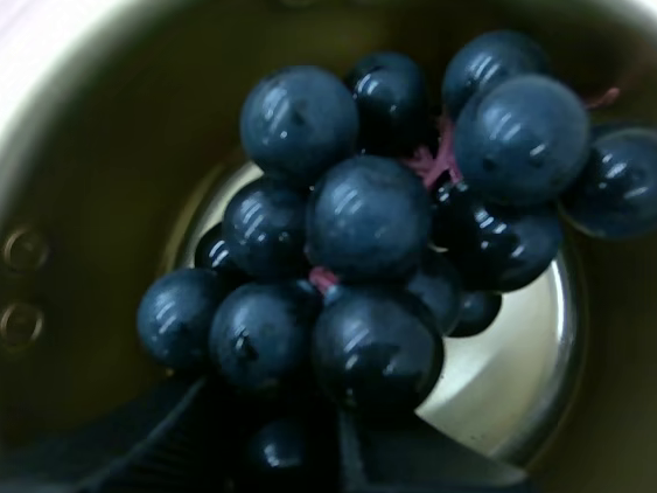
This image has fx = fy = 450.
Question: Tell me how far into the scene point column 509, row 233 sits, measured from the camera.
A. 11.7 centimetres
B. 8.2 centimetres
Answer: B. 8.2 centimetres

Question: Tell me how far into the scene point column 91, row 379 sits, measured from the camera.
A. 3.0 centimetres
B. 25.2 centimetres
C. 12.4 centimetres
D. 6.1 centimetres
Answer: C. 12.4 centimetres

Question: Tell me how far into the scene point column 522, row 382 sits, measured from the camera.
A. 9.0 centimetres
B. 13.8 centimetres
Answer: B. 13.8 centimetres

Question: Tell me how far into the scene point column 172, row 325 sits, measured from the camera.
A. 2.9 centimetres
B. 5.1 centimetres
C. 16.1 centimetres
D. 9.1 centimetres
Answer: D. 9.1 centimetres

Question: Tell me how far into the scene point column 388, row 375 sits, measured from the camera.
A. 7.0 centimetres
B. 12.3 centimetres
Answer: A. 7.0 centimetres

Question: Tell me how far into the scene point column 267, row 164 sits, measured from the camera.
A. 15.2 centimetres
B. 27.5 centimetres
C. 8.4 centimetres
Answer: C. 8.4 centimetres

